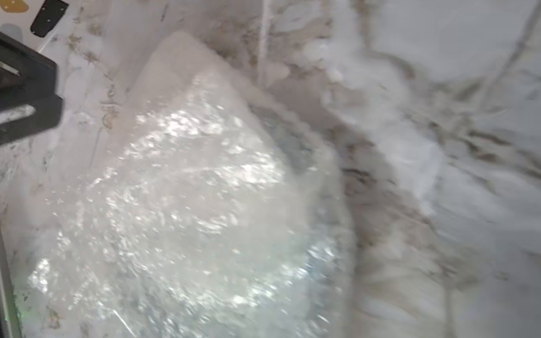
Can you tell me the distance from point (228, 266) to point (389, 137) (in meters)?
0.11

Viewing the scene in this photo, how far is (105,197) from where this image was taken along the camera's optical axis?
222 millimetres

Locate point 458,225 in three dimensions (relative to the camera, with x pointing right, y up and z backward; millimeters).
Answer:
(80, -23, -210)

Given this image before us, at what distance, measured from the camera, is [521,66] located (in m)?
0.22

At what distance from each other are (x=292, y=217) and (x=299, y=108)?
0.08 m

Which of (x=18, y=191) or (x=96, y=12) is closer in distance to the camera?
(x=18, y=191)

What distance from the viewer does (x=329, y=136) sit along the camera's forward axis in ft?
0.81

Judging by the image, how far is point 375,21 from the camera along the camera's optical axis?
0.849 feet

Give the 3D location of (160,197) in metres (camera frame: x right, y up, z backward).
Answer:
(-0.061, -0.015, -0.216)

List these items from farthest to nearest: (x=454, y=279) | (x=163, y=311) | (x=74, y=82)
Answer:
(x=74, y=82) > (x=163, y=311) > (x=454, y=279)

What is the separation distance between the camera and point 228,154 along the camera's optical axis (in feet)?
0.68

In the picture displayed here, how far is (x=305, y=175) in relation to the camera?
0.675 ft

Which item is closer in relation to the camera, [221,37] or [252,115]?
[252,115]

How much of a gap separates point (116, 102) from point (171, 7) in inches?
3.58

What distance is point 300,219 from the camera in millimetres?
201

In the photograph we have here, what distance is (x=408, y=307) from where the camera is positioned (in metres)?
0.21

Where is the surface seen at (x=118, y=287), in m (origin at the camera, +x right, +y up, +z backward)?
(-0.102, -0.075, -0.256)

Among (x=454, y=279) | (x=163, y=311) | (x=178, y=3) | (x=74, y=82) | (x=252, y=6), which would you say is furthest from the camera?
(x=74, y=82)

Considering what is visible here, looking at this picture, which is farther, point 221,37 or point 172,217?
point 221,37

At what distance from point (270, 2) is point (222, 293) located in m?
0.19

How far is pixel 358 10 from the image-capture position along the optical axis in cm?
26.6

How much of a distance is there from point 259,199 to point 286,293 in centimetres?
4.5

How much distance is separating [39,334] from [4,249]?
9.7cm
